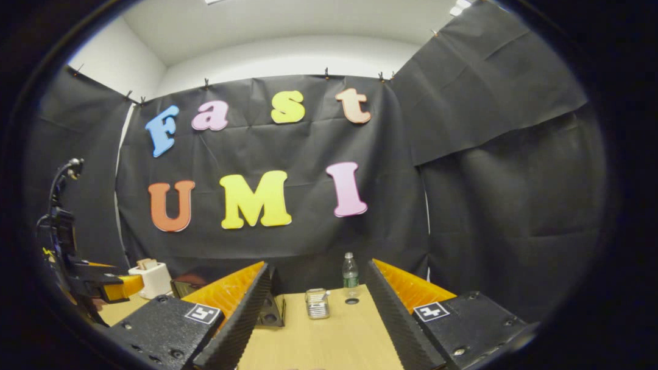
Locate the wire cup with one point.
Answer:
(317, 303)

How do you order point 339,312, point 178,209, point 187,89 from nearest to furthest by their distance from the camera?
point 339,312 → point 178,209 → point 187,89

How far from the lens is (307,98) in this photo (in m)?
1.095

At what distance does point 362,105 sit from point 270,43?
1.143m

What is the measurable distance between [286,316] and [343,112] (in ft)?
4.007

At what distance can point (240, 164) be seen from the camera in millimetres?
938

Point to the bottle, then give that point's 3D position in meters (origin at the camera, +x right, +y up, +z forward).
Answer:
(351, 273), at (0.099, -0.418, 0.734)

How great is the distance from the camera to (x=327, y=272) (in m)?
0.890

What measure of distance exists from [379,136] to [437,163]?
0.385 meters

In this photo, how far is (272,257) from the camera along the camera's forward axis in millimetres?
859

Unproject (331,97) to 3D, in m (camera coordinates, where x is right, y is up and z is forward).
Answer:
(0.022, 0.630, 1.125)

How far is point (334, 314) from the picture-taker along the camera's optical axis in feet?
1.870

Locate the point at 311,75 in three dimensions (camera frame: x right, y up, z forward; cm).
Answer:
(-10.4, 85.7, 113.6)

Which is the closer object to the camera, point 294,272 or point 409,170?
point 294,272

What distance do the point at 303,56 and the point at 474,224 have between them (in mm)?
1717

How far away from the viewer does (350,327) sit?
46.5cm

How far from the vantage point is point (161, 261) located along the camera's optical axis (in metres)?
0.656

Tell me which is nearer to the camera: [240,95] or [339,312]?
[339,312]

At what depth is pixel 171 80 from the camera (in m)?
0.973
